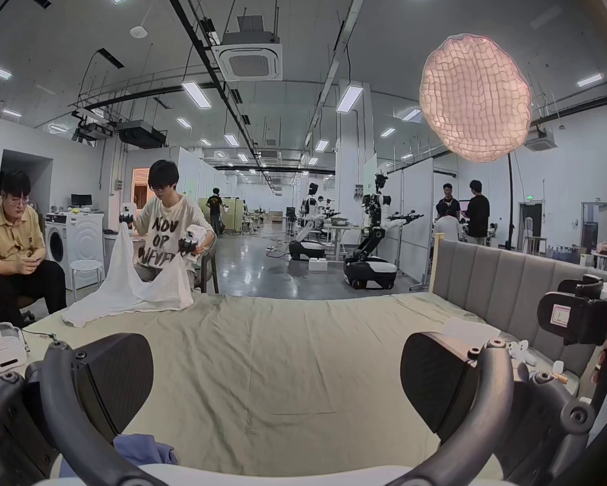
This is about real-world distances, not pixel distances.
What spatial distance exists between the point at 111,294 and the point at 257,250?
14.620 ft

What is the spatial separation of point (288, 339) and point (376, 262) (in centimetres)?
239.0

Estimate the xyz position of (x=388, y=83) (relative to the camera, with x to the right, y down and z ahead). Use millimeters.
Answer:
(2690, -4635, 5285)

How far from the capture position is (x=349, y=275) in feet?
9.760

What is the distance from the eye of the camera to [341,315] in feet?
3.449

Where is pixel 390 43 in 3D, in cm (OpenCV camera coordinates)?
(219.0, -445.2, 355.6)

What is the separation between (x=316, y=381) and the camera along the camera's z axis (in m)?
0.580

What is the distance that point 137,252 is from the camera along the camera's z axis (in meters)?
1.386

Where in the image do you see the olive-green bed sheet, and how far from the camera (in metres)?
[265,350], 0.716 metres

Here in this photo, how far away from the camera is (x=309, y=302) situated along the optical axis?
3.907ft

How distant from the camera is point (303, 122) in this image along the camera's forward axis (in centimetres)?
724.8

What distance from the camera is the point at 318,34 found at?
3605mm

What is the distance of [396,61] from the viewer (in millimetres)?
4185

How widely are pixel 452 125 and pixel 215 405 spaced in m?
1.890

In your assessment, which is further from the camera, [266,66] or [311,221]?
[311,221]

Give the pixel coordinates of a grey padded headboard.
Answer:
(505, 277)

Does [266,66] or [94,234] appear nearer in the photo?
[94,234]

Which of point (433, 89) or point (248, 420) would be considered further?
point (433, 89)

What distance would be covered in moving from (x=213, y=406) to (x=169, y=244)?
4.004 ft
